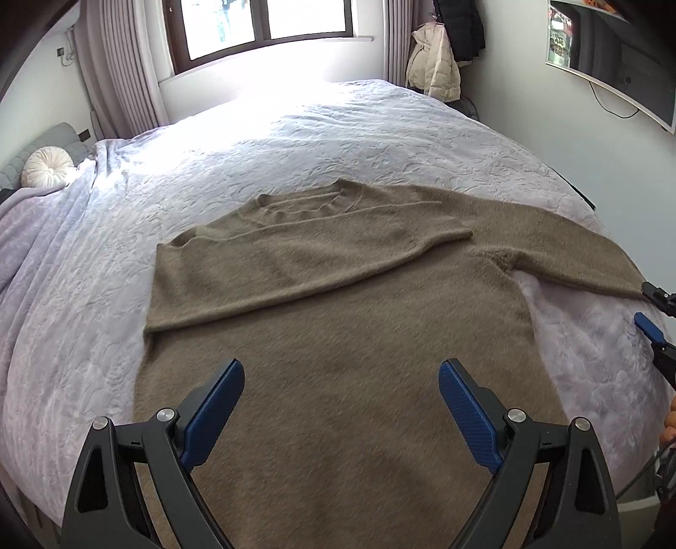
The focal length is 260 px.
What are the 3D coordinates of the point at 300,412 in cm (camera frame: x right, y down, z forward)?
(-3.0, 9.4, 18.3)

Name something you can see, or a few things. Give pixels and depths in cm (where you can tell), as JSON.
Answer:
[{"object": "white quilted bedspread", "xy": [295, 139], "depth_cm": 55.6}, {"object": "round white cushion", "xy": [46, 167]}, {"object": "tan knit sweater", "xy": [338, 321], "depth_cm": 23.5}]

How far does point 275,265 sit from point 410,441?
0.720 feet

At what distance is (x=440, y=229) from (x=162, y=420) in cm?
31.8

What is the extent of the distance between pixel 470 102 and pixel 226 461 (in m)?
2.227

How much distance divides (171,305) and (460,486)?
0.336 metres

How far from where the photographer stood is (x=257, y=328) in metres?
0.236

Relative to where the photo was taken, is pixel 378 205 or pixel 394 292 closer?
pixel 394 292

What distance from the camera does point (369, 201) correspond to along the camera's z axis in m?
0.356

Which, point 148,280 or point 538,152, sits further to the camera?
point 538,152

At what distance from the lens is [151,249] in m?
0.370

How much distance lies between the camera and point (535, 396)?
0.537ft

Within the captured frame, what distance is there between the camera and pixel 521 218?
29.7cm

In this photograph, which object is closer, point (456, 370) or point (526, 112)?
point (456, 370)

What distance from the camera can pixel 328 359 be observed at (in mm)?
213

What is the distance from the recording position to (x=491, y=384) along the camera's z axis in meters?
0.181

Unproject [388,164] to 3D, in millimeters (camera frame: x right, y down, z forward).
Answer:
(88, -227, 431)

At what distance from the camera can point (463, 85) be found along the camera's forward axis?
4.561 feet
